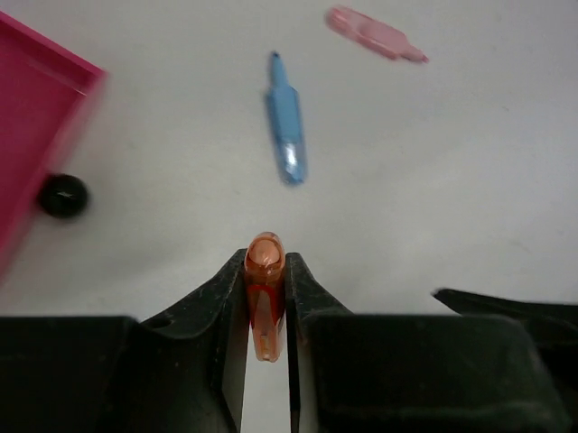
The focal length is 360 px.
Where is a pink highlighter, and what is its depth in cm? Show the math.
Location: (377, 36)
Endpoints: (371, 50), (384, 24)
Size in pixels = √((384 - 371)² + (50 - 24)²) = 29 px
True size ≈ 3.0 cm
Distance = focal length × true size / size in pixels = 360 × 3.0 / 29 = 37.2 cm
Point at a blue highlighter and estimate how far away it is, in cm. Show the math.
Location: (284, 110)
Endpoints: (276, 52), (293, 184)
Size in pixels = √((293 - 276)² + (184 - 52)²) = 133 px
True size ≈ 11.8 cm
Distance = focal length × true size / size in pixels = 360 × 11.8 / 133 = 31.9 cm
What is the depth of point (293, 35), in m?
0.32
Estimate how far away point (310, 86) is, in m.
0.33
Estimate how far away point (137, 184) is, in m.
0.27
